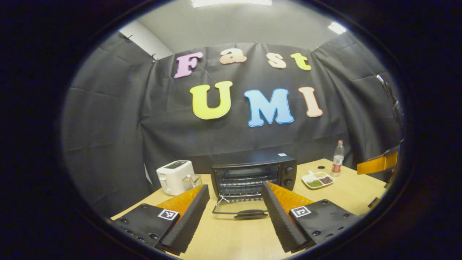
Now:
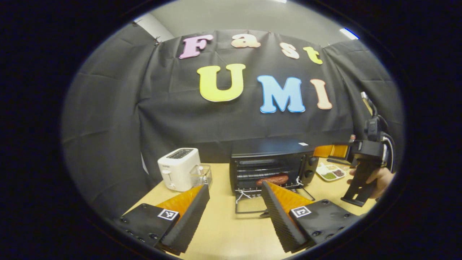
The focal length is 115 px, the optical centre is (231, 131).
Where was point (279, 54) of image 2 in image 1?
[265, 66]
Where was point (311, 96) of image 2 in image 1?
[299, 105]
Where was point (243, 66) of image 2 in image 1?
[230, 83]
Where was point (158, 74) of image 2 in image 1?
[157, 93]
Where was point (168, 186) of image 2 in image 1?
[165, 191]
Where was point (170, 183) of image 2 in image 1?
[166, 188]
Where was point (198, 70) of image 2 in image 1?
[191, 90]
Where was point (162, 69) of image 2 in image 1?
[159, 88]
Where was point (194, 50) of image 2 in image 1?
[187, 69]
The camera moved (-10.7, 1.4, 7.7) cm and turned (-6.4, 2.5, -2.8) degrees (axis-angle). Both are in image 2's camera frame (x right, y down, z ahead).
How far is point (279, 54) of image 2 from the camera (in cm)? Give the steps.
Same point in image 1: (265, 66)
Lens distortion: too large to triangulate
Estimated depth ~ 74.6 cm
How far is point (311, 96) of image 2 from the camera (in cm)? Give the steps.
Same point in image 1: (299, 105)
Lens distortion: too large to triangulate
Estimated depth ~ 74.6 cm
